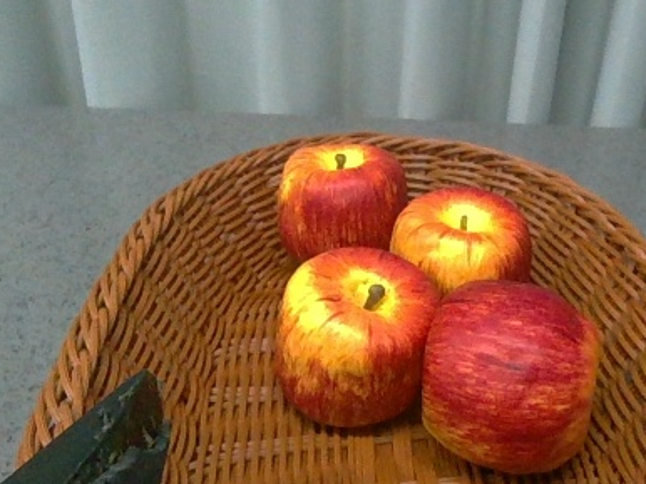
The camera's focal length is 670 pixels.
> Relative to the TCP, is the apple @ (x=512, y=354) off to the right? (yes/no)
yes
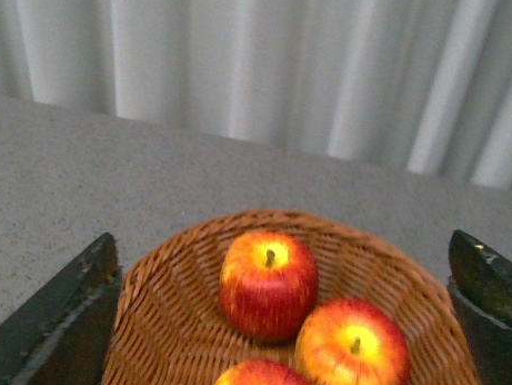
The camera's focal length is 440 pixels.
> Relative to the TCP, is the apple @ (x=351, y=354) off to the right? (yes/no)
yes
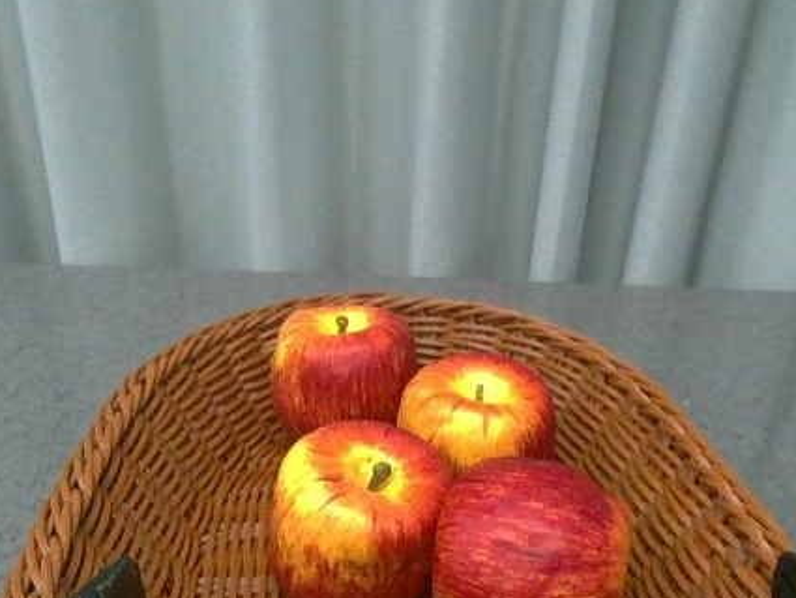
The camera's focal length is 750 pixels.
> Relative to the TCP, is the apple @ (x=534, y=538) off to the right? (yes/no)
yes
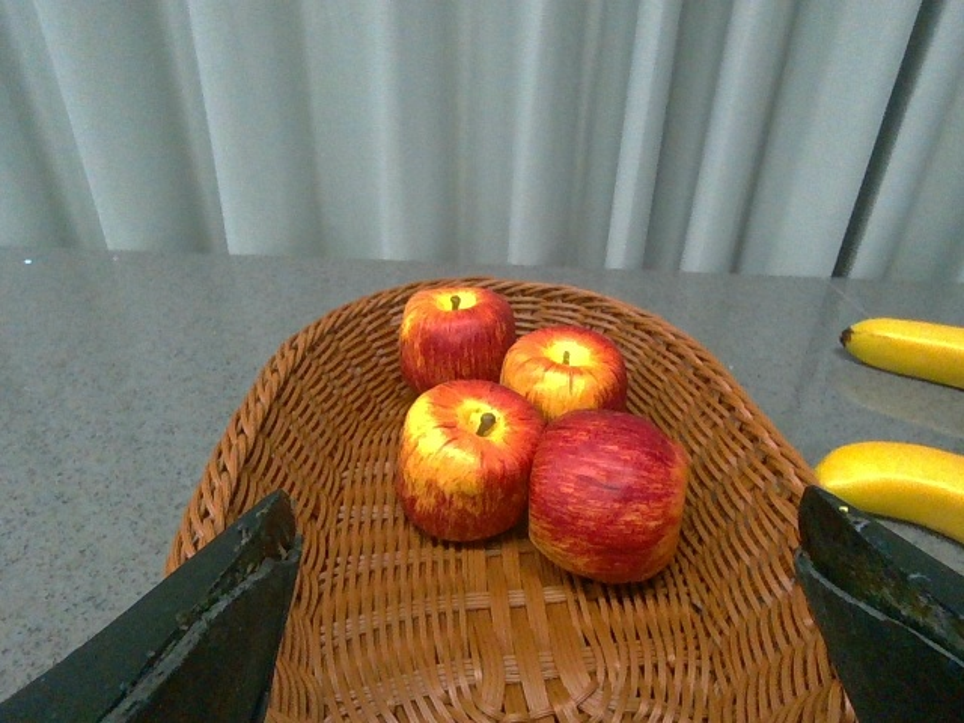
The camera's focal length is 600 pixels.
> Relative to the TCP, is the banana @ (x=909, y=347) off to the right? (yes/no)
yes
